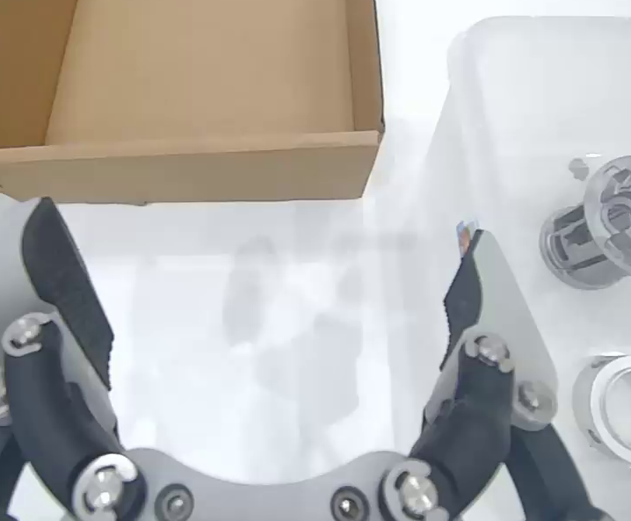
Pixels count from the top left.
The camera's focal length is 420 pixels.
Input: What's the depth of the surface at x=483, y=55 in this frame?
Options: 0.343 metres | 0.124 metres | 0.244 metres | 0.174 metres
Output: 0.174 metres
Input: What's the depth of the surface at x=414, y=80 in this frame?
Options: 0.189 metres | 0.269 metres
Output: 0.269 metres
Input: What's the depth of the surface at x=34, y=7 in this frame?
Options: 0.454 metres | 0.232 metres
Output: 0.232 metres
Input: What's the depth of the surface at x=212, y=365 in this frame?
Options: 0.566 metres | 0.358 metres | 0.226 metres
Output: 0.226 metres
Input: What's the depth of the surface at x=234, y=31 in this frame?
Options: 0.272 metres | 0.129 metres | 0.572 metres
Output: 0.272 metres
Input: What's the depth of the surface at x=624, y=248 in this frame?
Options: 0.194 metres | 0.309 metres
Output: 0.194 metres
